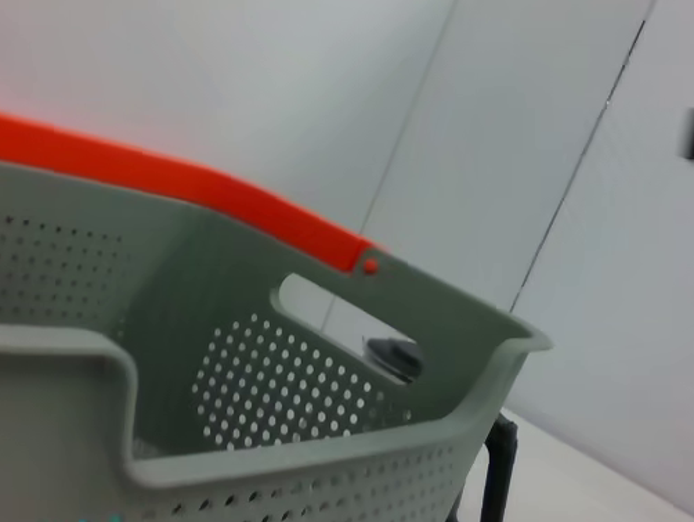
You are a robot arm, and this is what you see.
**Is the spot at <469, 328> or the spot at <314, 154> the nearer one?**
The spot at <469, 328> is nearer.

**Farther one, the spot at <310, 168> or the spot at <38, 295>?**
the spot at <310, 168>

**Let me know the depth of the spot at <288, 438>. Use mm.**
494mm.

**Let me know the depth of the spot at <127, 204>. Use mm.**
The camera is 482mm from the spot at <127, 204>.

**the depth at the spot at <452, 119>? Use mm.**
Looks like 738mm.

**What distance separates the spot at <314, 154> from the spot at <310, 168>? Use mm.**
About 10mm.

